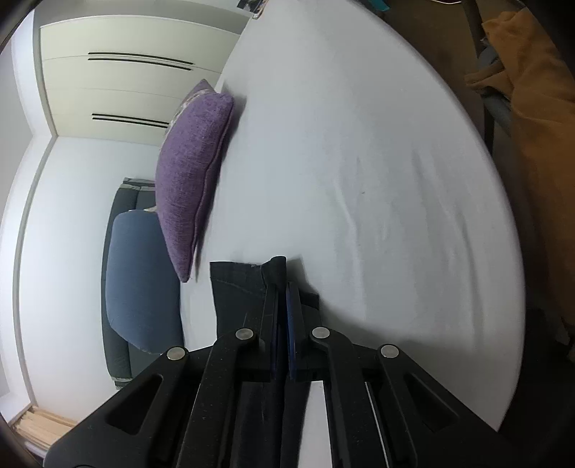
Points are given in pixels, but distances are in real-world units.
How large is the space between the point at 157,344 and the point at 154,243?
0.503m

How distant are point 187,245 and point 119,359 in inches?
70.76

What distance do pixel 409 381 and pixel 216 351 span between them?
0.070 metres

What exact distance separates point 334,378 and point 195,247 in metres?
0.559

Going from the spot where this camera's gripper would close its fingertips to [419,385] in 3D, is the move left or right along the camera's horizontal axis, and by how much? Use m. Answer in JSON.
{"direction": "right", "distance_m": 0.044}

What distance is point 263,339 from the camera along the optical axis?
8.4 centimetres

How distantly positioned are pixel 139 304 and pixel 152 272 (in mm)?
174

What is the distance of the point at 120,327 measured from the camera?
84.1 centimetres

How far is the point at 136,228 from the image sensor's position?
0.981 meters

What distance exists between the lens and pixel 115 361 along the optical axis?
4.185 feet

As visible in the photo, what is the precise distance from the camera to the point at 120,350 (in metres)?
1.342

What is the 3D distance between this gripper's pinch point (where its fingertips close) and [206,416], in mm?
92

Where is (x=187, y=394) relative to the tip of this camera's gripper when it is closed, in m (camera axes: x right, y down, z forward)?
(-0.035, 0.019, -0.072)

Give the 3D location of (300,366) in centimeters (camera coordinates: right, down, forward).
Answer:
(0.6, 4.8, 7.0)

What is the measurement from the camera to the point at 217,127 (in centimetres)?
32.8

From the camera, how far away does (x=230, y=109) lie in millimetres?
317

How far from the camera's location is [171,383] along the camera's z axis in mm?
52

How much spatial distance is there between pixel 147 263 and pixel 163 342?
1.299 feet

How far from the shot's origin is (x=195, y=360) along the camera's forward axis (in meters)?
0.070

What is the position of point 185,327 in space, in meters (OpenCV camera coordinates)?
(-0.454, 0.428, 0.878)

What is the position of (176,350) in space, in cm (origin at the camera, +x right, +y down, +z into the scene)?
(-4.1, 4.4, 6.8)
